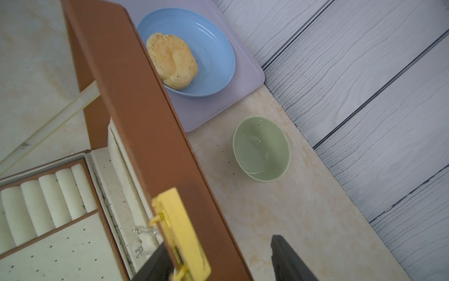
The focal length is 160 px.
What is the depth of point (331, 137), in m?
0.353
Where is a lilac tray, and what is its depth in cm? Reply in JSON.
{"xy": [195, 110], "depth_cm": 30.7}
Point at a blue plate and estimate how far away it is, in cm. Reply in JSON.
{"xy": [181, 22], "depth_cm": 33.3}
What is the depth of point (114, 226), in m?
0.178
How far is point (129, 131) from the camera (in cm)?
7.1
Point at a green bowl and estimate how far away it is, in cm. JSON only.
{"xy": [261, 146], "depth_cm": 32.2}
